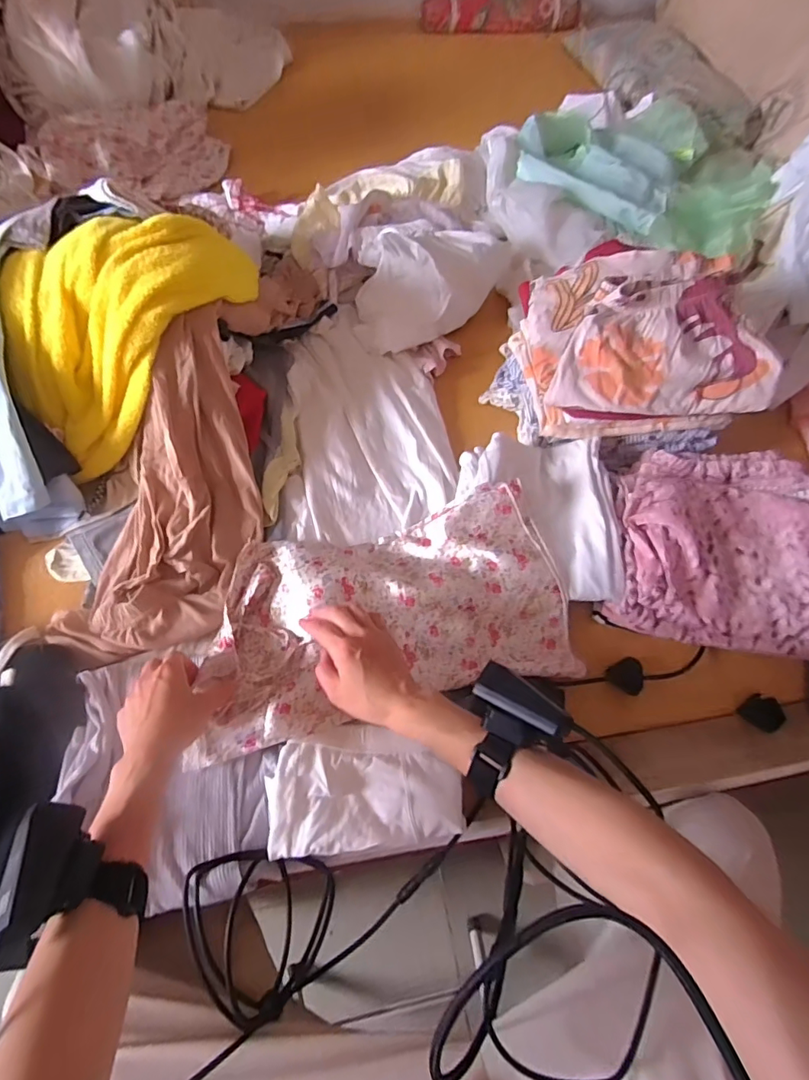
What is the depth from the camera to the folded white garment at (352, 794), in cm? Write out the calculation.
Opposite edges: (266, 794), (463, 794)
Actual size across the view ≈ 18.8 cm
Apparent size = 463 - 266 = 197 px
Focal length ≈ 500 px
Distance from the camera = focal length · actual size / apparent size = 500 · 18.8 / 197 = 47.7 cm
